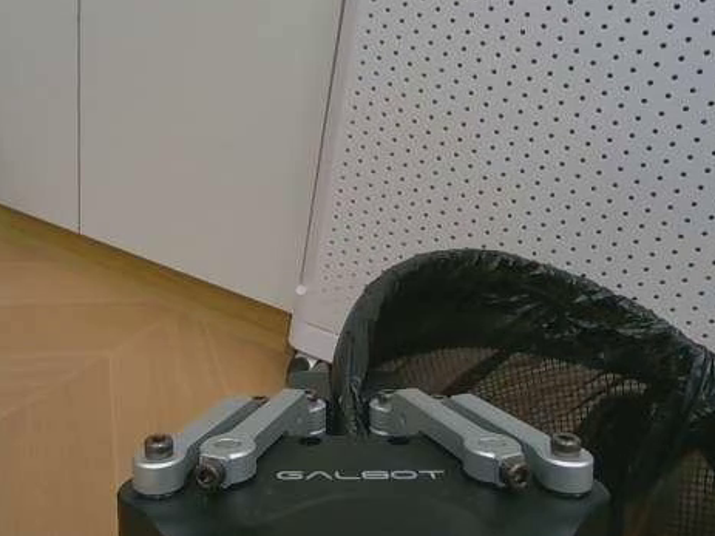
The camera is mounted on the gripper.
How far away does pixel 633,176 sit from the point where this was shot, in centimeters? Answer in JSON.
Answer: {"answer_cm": 57.4}
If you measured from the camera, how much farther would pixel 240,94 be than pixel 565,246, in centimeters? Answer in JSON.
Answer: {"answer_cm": 11.4}
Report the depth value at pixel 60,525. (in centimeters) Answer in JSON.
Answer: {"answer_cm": 57.0}
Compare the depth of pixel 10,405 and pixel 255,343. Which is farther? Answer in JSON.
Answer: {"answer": "pixel 255,343"}
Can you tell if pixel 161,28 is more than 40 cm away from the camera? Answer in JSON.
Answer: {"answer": true}
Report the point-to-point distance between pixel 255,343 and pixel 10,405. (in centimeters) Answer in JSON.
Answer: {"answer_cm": 33.9}
